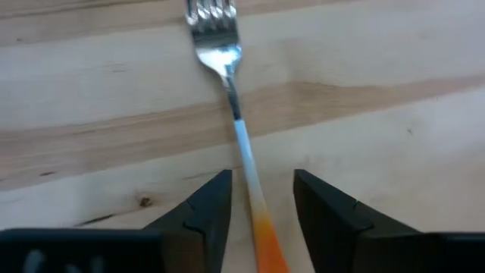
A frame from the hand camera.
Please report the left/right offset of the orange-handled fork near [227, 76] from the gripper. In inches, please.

0.7 inches to the left

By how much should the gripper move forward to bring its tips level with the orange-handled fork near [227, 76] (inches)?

0.7 inches

